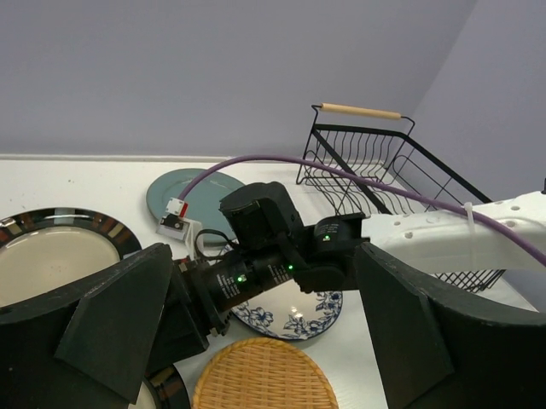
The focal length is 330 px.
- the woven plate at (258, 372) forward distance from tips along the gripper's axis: 0.9 in
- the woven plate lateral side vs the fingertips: Left
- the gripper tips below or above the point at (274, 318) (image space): Above
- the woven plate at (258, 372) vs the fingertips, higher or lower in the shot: Lower
